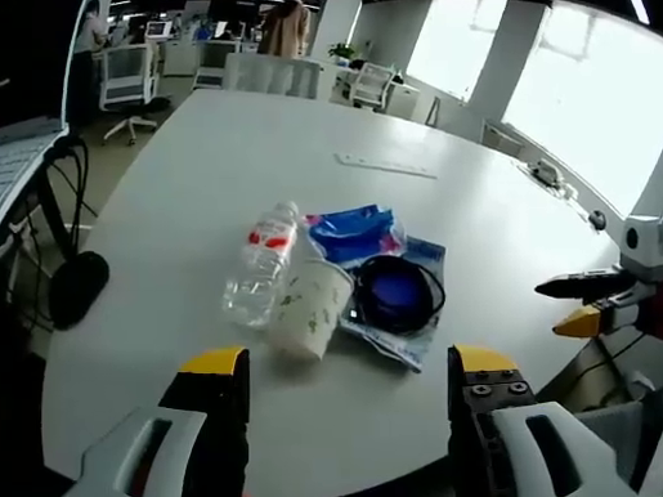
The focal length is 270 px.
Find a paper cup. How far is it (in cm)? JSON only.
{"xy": [319, 286], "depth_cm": 23.0}
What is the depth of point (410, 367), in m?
0.24
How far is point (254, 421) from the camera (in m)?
0.17
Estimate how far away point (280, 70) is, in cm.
99.0
